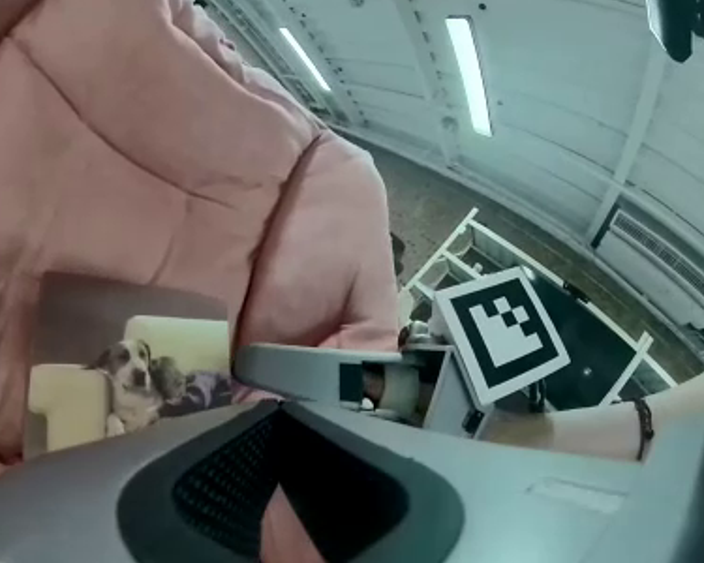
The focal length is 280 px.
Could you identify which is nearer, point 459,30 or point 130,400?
point 130,400

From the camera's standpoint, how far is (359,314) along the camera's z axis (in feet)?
1.121

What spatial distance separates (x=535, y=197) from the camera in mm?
3471

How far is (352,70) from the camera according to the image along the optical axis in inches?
147.30

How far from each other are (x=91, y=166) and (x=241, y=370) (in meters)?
0.225

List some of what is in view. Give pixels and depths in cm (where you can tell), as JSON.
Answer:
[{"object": "white rack", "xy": [477, 259]}, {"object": "book", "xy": [128, 376], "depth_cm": 16.5}]

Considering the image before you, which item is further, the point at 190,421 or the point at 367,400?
the point at 367,400

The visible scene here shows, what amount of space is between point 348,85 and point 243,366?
207.83 inches

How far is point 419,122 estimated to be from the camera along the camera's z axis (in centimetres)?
395.7

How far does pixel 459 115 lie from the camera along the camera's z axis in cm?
326.3

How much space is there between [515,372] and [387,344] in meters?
0.202

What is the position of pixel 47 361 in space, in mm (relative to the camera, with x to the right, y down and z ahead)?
(-214, 63, 127)

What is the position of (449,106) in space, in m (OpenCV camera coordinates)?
(1.303, -2.141, 3.229)

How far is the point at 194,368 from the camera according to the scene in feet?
0.665

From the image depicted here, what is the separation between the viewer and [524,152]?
301.4cm

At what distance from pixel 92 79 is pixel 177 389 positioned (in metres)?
0.280

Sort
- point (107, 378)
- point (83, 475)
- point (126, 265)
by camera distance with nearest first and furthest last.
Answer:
1. point (83, 475)
2. point (107, 378)
3. point (126, 265)

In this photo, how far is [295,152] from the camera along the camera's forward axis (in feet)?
1.216
